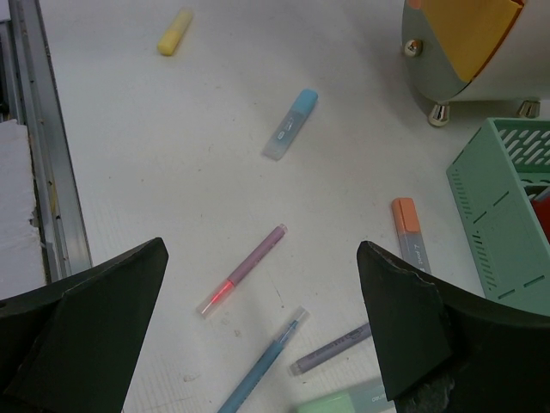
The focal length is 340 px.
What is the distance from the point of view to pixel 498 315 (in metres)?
0.071

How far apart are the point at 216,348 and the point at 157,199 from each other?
0.173 m

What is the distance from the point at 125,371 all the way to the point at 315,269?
0.243 metres

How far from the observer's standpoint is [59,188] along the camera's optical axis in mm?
389

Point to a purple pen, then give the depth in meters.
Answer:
(330,348), 0.295 meters

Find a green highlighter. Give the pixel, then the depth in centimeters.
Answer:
(352, 399), 26.8 centimeters

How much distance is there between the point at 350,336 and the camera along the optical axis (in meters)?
0.300

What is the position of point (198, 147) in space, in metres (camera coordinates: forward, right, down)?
(0.412, -0.093, -0.078)

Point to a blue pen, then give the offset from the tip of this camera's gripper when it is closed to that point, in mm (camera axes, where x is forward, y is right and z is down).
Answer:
[262,361], offset (136, -4, 111)

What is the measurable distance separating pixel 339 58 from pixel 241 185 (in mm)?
277

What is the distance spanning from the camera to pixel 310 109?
439 mm

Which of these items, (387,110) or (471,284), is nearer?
(471,284)

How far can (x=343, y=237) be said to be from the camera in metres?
0.357

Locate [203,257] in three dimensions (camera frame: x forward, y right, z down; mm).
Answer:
(339, -72, 46)

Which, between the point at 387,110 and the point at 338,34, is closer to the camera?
the point at 387,110

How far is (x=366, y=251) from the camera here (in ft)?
0.465

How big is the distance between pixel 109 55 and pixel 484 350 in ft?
1.903

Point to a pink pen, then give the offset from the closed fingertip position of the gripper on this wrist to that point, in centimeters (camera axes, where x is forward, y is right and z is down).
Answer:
(242, 268), offset (17.8, -2.5, 3.9)

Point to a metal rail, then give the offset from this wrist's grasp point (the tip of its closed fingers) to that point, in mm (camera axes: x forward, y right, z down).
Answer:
[43, 154], offset (263, -281, -87)

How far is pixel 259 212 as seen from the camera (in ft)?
1.207

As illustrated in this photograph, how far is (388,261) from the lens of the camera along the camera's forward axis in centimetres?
11.8

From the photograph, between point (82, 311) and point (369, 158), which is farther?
point (369, 158)
